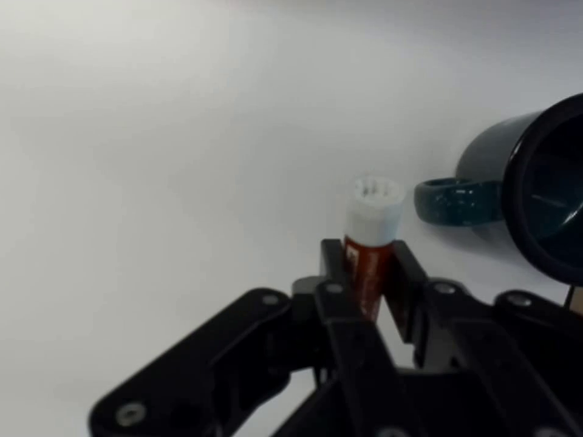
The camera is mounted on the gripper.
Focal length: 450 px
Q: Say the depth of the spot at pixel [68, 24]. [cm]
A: approximately 32.5 centimeters
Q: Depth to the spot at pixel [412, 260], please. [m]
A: approximately 0.149 meters
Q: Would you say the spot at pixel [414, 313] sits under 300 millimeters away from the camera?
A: yes
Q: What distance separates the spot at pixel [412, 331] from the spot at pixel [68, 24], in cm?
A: approximately 33.0 centimeters
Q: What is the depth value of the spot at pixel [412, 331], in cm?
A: approximately 13.2 centimeters
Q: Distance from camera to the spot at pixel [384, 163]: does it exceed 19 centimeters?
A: yes
